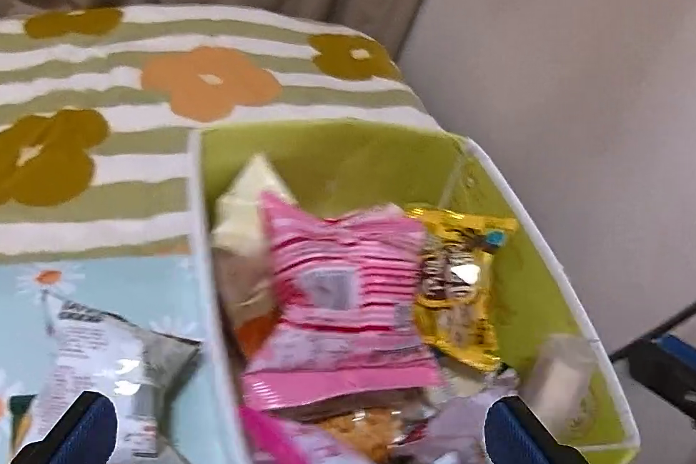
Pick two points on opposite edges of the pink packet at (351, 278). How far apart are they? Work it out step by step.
Actual size ≈ 11.3 cm
Edge pixels: (339, 395), (358, 212)
Size in pixels = sqrt((358 - 339)^2 + (395 - 212)^2) = 184 px
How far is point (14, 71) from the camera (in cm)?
75.3
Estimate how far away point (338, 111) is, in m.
0.89
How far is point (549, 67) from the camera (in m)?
0.75
